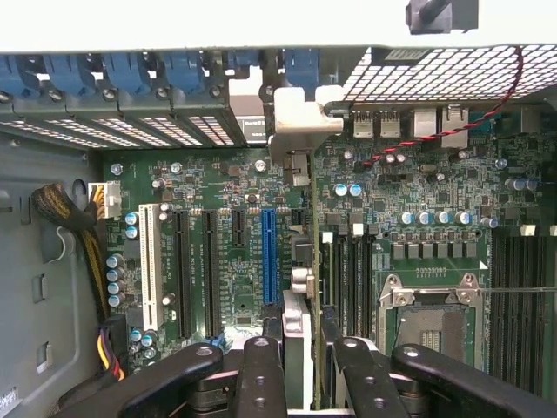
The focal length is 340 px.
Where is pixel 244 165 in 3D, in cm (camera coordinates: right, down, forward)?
(-2.3, -3.4, 23.9)

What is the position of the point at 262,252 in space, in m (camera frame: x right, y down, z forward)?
(-0.011, 0.027, 0.240)

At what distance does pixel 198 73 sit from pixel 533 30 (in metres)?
0.099

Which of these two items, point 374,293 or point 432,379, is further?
point 374,293

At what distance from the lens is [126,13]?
8.8 cm

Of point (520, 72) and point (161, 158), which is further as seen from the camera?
point (161, 158)

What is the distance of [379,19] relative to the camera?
9.0 cm

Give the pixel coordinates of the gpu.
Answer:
(298, 260)

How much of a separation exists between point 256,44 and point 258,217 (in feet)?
0.522

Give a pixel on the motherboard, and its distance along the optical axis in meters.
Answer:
[418,192], 0.242 meters

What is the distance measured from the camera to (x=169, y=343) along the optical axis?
24.5cm

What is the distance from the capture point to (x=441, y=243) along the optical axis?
24.3 cm

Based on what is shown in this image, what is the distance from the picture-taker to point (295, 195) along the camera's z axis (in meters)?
0.241

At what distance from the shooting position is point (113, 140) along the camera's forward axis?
19.9 centimetres

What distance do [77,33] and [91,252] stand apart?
16.9 centimetres

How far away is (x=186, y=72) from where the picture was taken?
0.117 meters

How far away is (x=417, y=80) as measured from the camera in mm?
167

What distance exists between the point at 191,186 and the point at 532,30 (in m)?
0.199

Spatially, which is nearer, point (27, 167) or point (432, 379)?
point (432, 379)
